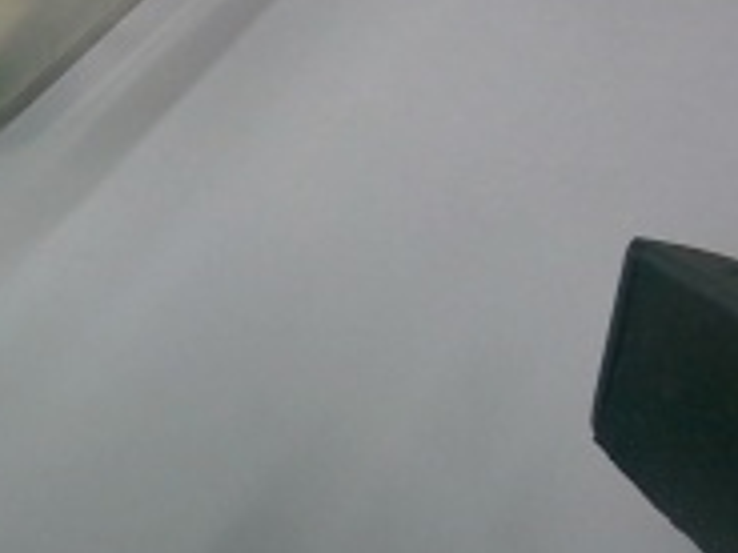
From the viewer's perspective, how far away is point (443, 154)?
195 mm

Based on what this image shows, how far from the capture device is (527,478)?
0.489 feet

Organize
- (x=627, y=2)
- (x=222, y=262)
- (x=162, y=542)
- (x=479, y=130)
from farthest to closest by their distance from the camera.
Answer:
(x=627, y=2) > (x=479, y=130) > (x=222, y=262) > (x=162, y=542)

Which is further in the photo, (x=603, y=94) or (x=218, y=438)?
(x=603, y=94)

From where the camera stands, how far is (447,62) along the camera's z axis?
214mm

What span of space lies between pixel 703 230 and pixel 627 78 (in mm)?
45

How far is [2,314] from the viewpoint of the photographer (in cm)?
16.3

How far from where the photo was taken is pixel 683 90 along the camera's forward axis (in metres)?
0.210

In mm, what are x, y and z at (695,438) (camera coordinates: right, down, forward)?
(30, 16, 91)

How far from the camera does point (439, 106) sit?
0.671 feet

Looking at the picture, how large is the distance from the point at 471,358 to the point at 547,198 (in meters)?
0.043

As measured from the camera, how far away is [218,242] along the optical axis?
0.177 m

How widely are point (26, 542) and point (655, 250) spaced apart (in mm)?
104

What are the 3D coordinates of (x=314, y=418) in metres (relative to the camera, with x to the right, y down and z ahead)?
(-0.010, 0.025, 0.153)

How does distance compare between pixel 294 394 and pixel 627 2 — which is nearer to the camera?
pixel 294 394

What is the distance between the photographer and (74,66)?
8.23 inches

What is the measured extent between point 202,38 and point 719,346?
0.164 meters

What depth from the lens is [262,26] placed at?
8.73 inches

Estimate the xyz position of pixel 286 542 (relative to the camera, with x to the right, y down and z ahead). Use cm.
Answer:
(-1.3, 4.3, 13.9)

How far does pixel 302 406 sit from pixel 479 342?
3.5 cm

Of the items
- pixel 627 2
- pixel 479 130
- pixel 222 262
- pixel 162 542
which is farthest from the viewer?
pixel 627 2

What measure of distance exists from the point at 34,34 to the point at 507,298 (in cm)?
11.6
